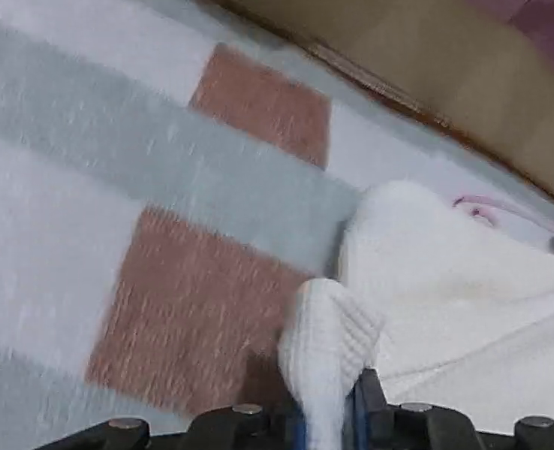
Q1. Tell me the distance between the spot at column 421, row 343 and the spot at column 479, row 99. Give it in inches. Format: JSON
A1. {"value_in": 9}

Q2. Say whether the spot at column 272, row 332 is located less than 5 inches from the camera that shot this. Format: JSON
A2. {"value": false}

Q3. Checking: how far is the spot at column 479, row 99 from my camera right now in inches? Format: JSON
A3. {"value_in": 14}

